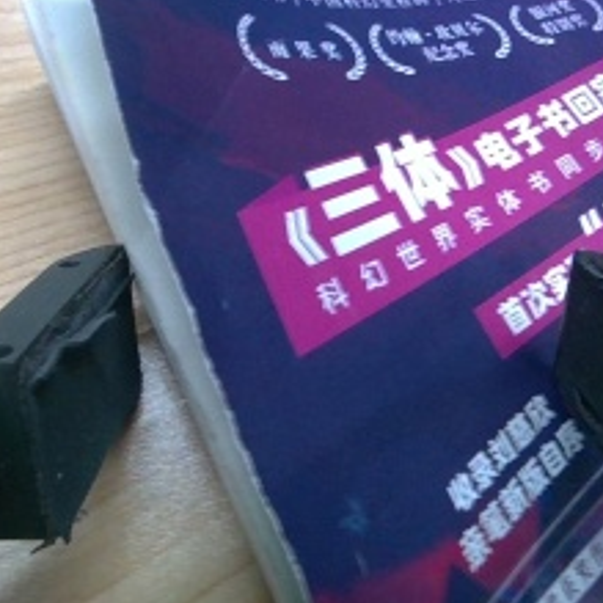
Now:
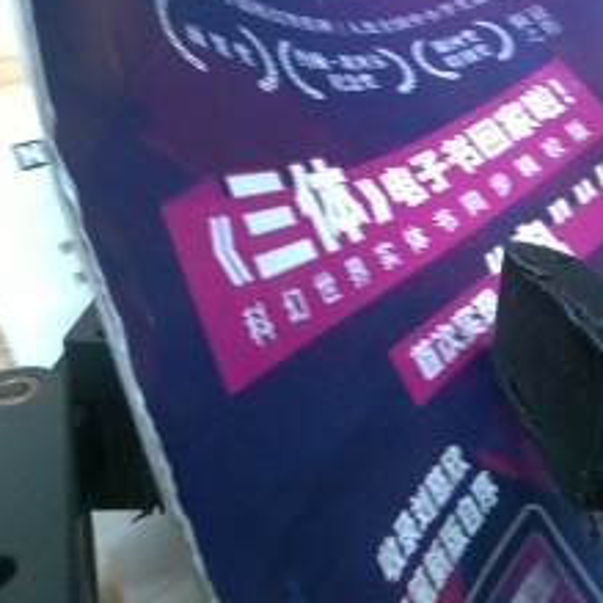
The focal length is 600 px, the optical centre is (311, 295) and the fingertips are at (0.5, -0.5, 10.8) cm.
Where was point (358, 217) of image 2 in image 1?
[447, 185]
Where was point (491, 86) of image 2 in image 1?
[586, 55]
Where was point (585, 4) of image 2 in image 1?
out of view
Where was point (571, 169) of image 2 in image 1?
out of view
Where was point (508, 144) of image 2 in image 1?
[602, 111]
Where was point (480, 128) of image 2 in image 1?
[575, 94]
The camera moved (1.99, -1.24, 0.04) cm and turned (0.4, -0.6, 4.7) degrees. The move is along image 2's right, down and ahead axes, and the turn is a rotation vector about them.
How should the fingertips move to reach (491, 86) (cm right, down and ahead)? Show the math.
Same point in image 1: (586, 55)
Lens distortion: small
Corrected for the turn = (586, 55) rotated by (-0.4, 0.6, -4.7) degrees = (572, 37)
Parallax in x = 572 − 491 = 81 px
Pixels from centre = 572 − 311 = 261 px
Depth = (focal length × move right − pixels from centre × move ahead) ÷ parallax = (600 × 1.99 − 261 × 0.04) ÷ 81 = (1194 − 10.44) ÷ 81 = 1183.56 ÷ 81 = 14.6 cm
Right of the camera = (x − centre x) × depth ÷ focal length = (491 − 311) × 14.6 ÷ 600 = 4.4 cm
Down from the camera = (y − centre y) × depth ÷ focal length = (86 − 295) × 14.6 ÷ 600 = -5.1 cm
Offset = (right, down, depth) − fingertips = (4.4, -5.1, 14.6) − (0.5, -0.5, 10.8) = (3.9, -4.6, 3.8) cm
Between the fingers? no
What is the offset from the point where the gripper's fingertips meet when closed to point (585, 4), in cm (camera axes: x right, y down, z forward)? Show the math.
Same point in image 1: out of view, so can't triangulate
Estimated depth ≈ 16.0 cm
Right of the camera = (x − centre x) × depth ÷ focal length = (585 − 311) × 16.0 ÷ 600 = 7.3 cm
Down from the camera = (y − centre y) × depth ÷ focal length = (4 − 295) × 16.0 ÷ 600 = -7.8 cm
Offset = (right, down, depth) − fingertips = (7.3, -7.8, 16.0) − (0.5, -0.5, 10.8) = (6.8, -7.3, 5.2) cm
Between the fingers? no
